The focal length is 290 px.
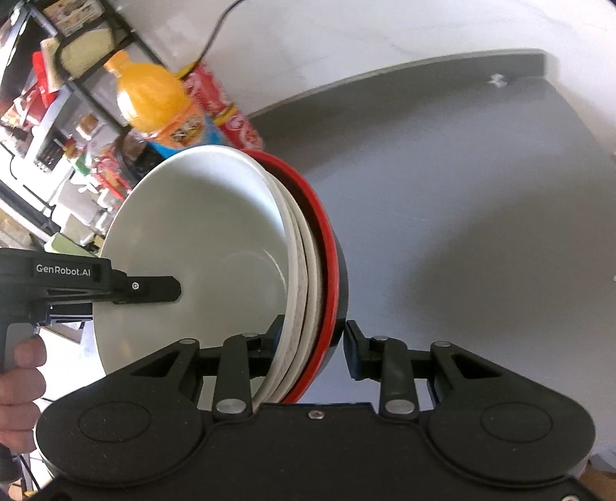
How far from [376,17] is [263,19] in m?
0.163

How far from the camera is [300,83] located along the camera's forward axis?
40.4cm

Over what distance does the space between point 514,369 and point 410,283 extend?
0.441 ft

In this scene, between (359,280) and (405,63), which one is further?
(405,63)

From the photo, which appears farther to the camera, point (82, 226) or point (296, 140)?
point (82, 226)

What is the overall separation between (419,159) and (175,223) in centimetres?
29.3

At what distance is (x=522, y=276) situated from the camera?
0.221 meters

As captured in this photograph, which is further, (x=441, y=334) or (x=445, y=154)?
(x=445, y=154)

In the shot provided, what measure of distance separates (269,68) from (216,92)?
9.3 cm

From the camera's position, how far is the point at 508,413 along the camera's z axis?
4.6cm

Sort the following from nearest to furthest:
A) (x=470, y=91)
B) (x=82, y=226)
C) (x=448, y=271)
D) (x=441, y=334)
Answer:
1. (x=441, y=334)
2. (x=448, y=271)
3. (x=470, y=91)
4. (x=82, y=226)

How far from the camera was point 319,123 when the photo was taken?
437 mm

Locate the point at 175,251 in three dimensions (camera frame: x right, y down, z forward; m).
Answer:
(-0.091, -0.003, 0.169)

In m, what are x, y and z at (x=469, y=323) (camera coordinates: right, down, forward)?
(0.141, 0.062, 0.227)

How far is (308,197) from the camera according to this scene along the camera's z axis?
0.379ft

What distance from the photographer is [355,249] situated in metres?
0.310

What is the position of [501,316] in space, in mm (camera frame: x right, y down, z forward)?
(171, 55, 216)

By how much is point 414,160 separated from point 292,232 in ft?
0.942

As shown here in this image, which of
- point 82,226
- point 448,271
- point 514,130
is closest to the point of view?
point 448,271

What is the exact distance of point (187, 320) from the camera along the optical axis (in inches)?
6.74

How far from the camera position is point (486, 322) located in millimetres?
220

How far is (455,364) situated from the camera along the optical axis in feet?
0.233

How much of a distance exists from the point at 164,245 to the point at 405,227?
23.6 cm
